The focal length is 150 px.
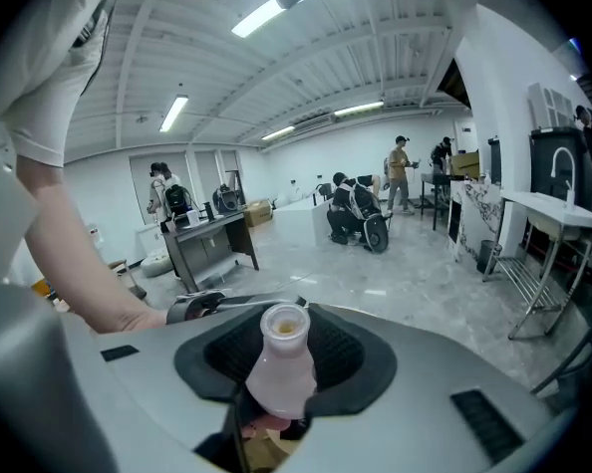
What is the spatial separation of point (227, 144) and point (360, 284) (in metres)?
5.597

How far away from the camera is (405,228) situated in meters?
2.264

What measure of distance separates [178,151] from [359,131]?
540.1 cm

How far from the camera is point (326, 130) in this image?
419.0 cm

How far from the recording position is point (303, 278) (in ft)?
5.138

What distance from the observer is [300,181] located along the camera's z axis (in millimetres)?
5529

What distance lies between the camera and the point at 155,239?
2.520 meters

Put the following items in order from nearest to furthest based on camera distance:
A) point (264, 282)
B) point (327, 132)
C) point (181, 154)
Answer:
point (264, 282) → point (181, 154) → point (327, 132)

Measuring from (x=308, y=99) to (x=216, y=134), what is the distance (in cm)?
290.3

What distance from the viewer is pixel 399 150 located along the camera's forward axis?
8.365 feet

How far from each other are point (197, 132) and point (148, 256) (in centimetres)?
319.2

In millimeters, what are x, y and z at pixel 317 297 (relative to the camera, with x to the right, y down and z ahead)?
(189, 529, 1267)

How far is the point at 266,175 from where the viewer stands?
590.0cm

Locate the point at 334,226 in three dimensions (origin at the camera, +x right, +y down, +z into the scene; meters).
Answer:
(0.571, -0.146, 2.214)

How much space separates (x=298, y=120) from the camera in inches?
155.05

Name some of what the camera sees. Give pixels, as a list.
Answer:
- small container (281, 375)

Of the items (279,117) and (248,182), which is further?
(248,182)

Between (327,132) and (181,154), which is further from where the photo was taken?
(327,132)
